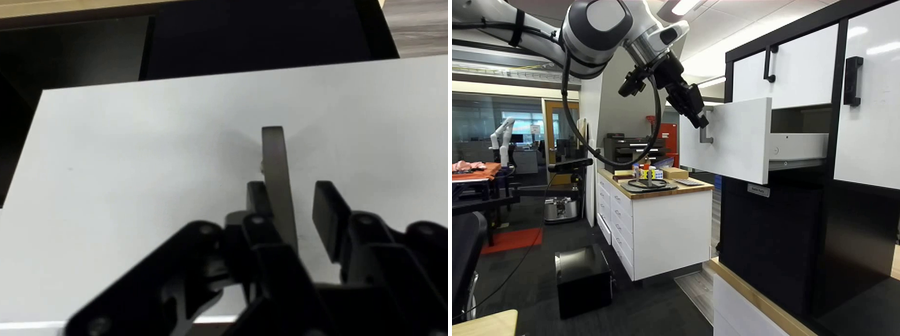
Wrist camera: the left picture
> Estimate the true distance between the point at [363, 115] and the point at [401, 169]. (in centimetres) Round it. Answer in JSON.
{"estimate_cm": 4}
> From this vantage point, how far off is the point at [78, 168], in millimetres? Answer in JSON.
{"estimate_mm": 234}
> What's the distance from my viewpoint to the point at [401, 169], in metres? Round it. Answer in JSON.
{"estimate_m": 0.21}
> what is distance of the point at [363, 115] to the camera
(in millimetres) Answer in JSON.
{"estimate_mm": 233}
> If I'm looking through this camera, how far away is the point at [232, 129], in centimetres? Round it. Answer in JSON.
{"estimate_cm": 24}
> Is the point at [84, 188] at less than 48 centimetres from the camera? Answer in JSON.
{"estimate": true}
